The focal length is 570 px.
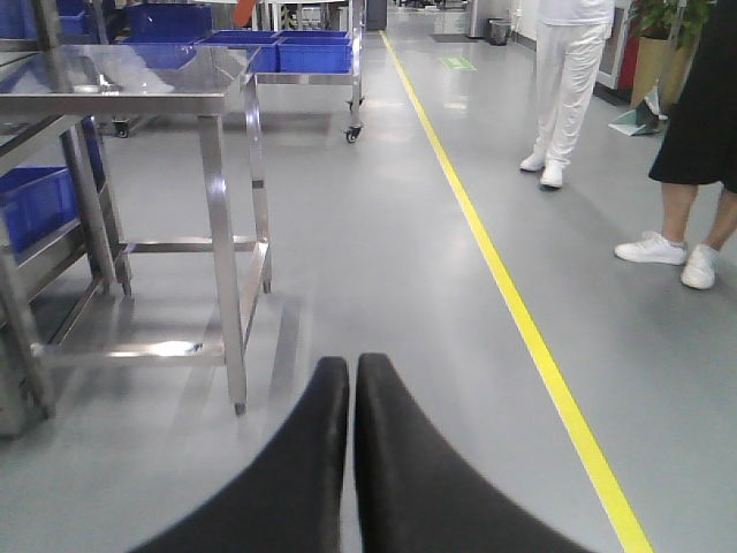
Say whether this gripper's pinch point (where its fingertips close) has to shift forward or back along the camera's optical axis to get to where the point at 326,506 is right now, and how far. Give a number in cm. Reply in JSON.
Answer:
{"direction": "back", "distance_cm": 5.4}

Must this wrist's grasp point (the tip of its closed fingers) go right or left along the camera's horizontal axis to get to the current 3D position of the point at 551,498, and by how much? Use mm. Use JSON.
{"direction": "right", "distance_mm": 410}

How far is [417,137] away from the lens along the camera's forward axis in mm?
3523

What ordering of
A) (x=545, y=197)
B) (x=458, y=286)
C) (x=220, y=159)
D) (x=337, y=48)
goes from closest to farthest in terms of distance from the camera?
(x=220, y=159) → (x=458, y=286) → (x=545, y=197) → (x=337, y=48)

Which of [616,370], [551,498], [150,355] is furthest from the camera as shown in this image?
[616,370]

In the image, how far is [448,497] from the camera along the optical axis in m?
0.070

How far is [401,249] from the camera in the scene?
7.216 feet

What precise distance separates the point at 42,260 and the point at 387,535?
175.8 centimetres

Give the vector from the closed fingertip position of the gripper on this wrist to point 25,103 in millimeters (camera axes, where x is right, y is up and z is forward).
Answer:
(-590, 297, 912)

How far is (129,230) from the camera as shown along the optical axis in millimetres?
2329

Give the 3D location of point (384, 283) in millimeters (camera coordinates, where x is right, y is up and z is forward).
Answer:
(100, -112, 1973)

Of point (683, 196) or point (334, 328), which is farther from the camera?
point (683, 196)

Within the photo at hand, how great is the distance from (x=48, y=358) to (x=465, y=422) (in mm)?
986

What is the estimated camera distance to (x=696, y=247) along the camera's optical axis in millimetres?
2056

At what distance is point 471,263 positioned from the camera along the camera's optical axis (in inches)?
83.18

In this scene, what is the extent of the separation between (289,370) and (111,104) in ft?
2.716

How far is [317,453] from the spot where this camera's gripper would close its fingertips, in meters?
0.042

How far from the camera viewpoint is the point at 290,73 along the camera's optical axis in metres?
3.319

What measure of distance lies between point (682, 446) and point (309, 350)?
956mm

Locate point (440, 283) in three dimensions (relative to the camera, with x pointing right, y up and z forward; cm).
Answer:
(29.7, -11.2, 197.9)

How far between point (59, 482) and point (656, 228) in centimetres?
230.5

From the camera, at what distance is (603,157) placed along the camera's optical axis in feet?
10.618

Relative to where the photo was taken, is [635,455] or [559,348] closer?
[635,455]

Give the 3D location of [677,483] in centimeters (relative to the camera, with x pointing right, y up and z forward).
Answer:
(69.9, -50.2, 124.6)

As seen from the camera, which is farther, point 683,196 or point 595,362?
point 683,196

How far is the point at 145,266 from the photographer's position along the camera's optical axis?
205.5cm

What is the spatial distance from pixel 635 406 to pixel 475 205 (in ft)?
4.266
